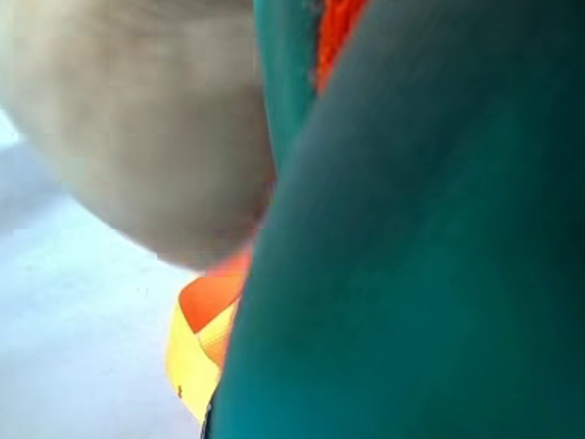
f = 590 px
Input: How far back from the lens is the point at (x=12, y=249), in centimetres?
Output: 32.2
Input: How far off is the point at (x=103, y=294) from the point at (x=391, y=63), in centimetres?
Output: 26.1
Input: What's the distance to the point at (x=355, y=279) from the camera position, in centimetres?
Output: 6.2
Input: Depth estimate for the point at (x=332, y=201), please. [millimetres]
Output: 63
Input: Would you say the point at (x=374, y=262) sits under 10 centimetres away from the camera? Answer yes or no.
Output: Yes
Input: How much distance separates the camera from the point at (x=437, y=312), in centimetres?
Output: 6.1
